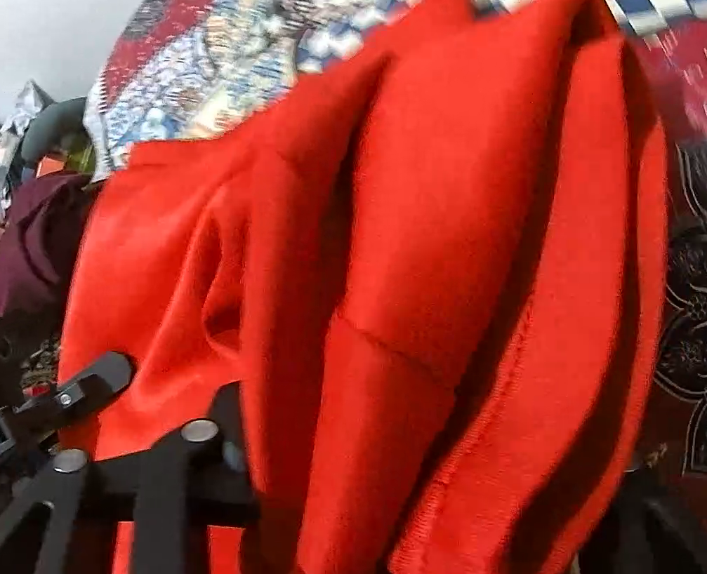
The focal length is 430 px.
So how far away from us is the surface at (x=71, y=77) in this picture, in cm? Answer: ~133.7 cm
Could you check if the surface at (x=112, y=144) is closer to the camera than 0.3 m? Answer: No
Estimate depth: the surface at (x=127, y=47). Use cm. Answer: ~50.2 cm
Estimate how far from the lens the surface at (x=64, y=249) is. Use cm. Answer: ~33.0 cm
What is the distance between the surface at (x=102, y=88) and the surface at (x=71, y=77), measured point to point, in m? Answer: ~1.243 m
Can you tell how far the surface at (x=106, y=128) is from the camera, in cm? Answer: ~51.7 cm
